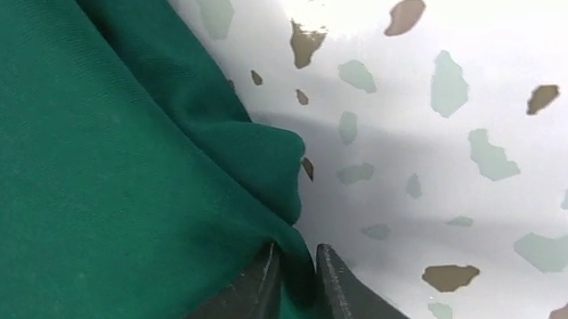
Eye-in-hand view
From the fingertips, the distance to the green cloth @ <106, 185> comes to 70 mm.
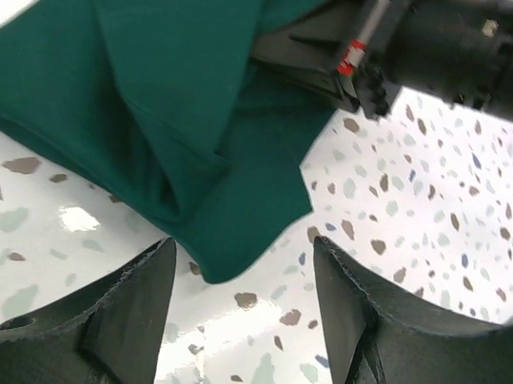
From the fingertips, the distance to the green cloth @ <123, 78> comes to 103 mm.
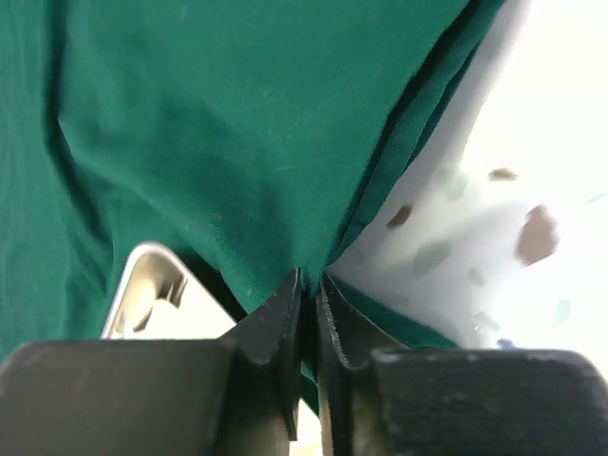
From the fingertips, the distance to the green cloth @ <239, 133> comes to 91 mm.
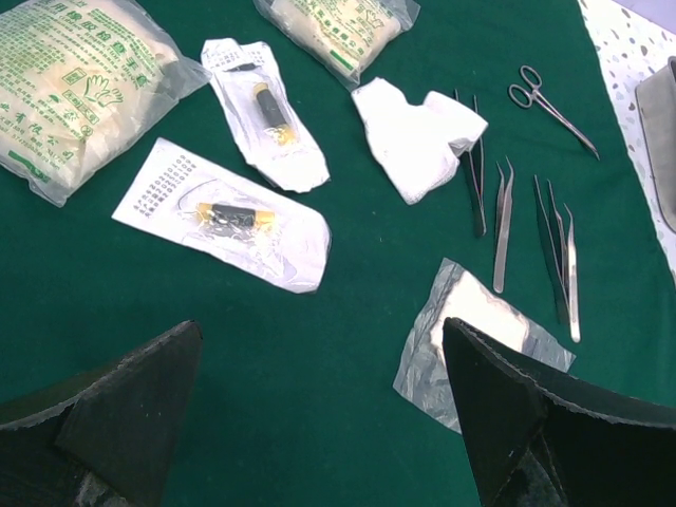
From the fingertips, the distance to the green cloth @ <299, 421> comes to 93 mm.
